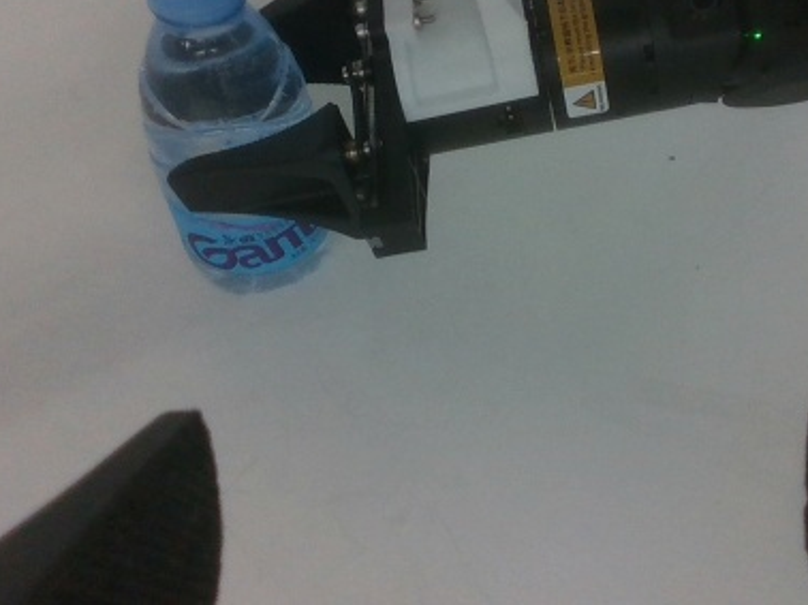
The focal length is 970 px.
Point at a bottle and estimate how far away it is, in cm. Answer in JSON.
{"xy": [229, 133], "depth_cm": 33.9}
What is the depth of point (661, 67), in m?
0.315
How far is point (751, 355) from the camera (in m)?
0.440
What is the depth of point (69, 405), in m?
0.399
